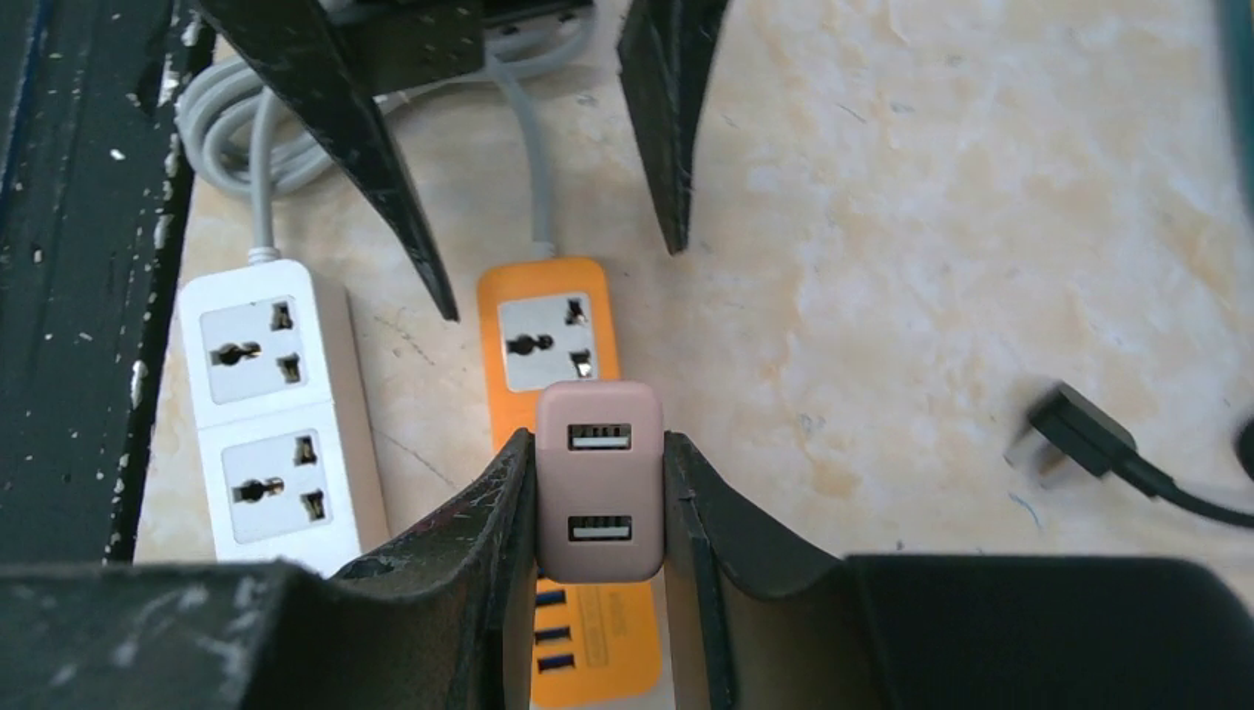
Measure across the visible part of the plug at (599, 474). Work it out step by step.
Actual size ≈ 3.9 cm
Edges: (599, 382), (599, 582)
Size in the image = 582 - 382 = 200 px
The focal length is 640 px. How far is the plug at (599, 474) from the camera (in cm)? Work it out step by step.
Depth = focal length * actual size / size in the image = 640 * 3.9 / 200 = 12.5 cm
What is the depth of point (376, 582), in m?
0.068
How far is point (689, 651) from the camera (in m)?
0.093
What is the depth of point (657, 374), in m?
0.268
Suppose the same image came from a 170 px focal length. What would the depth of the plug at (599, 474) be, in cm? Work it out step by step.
Depth = focal length * actual size / size in the image = 170 * 3.9 / 200 = 3.3 cm
